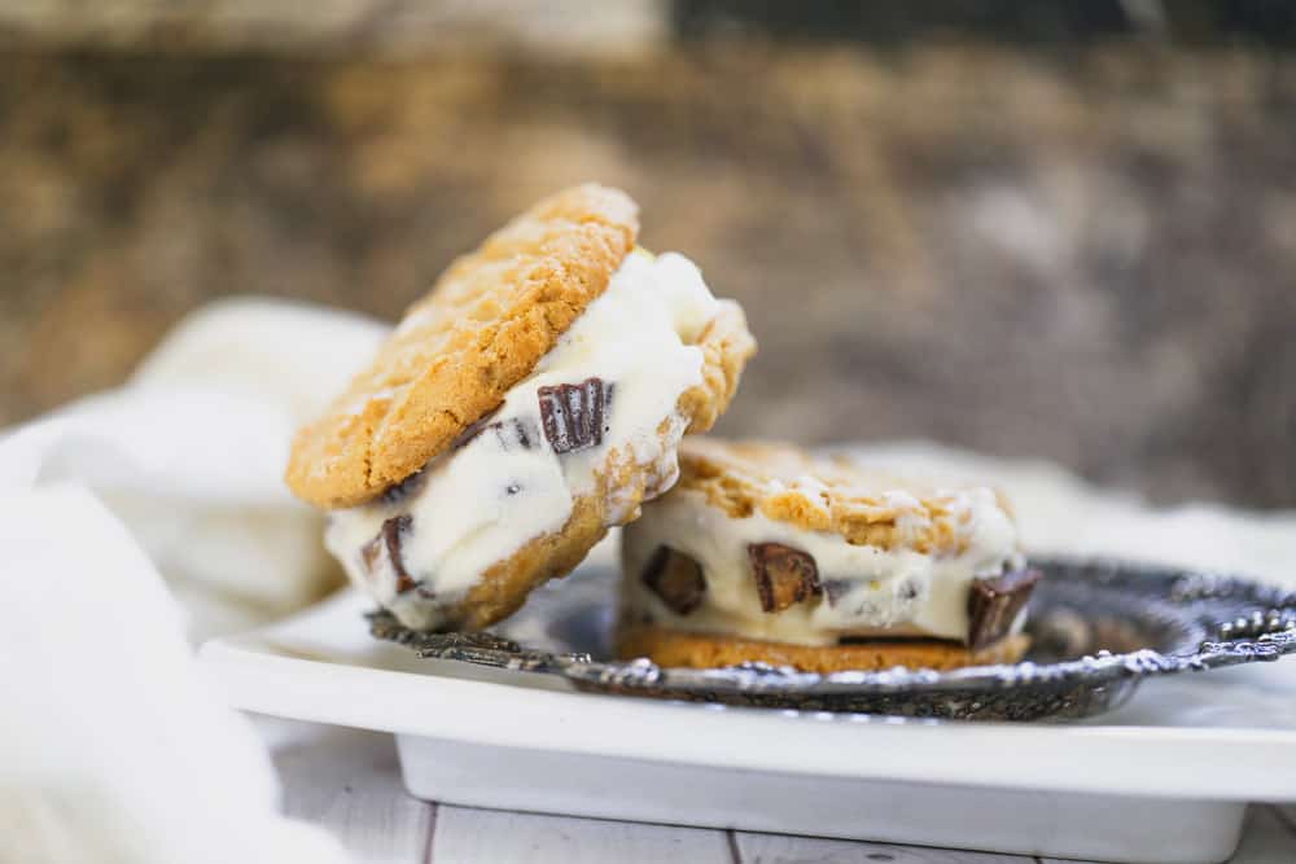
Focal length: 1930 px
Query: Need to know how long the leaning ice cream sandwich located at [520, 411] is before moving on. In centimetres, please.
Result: End to end, the leaning ice cream sandwich located at [520, 411] spans about 7.1 centimeters.
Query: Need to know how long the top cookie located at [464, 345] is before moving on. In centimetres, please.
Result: End to end, the top cookie located at [464, 345] spans about 6.9 centimeters.
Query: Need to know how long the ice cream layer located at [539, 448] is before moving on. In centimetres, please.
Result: End to end, the ice cream layer located at [539, 448] spans about 6.9 centimeters.
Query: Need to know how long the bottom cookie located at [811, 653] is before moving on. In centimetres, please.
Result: End to end, the bottom cookie located at [811, 653] spans about 6.6 centimeters.
